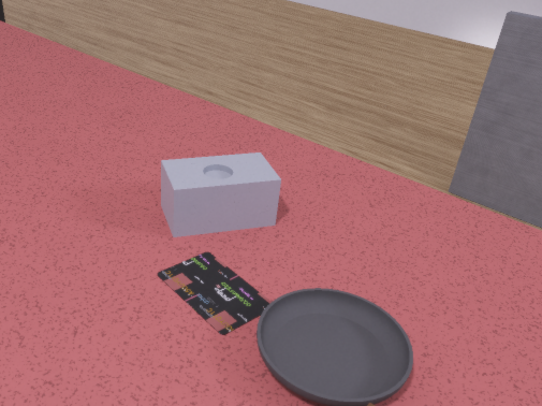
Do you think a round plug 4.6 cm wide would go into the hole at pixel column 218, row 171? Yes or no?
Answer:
no
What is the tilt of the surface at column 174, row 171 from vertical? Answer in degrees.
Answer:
89°
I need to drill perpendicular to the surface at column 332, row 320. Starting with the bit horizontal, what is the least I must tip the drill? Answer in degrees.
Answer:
89°
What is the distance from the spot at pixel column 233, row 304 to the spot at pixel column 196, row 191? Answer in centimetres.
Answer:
10.7 cm
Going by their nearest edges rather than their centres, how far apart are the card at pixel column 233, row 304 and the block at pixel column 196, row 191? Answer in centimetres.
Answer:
2.8 cm
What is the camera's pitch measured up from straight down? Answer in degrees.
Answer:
59°
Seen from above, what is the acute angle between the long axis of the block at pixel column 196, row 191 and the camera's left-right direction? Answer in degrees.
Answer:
21°
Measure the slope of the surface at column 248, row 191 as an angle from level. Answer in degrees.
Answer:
90°
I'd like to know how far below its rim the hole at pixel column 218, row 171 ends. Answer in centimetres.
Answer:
0.6 cm
